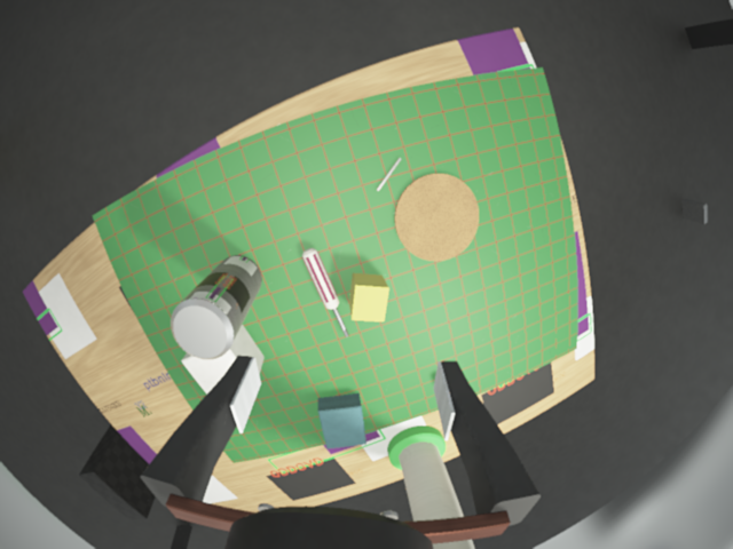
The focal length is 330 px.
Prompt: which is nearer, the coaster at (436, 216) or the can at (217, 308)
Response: can

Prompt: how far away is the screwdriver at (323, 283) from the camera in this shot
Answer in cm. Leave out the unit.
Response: 34.8

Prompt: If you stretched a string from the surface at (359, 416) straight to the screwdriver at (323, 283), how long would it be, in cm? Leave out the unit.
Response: 18.2

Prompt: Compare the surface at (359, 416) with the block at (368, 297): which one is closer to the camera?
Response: block at (368, 297)

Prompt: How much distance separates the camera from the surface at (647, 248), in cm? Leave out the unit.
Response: 152.3

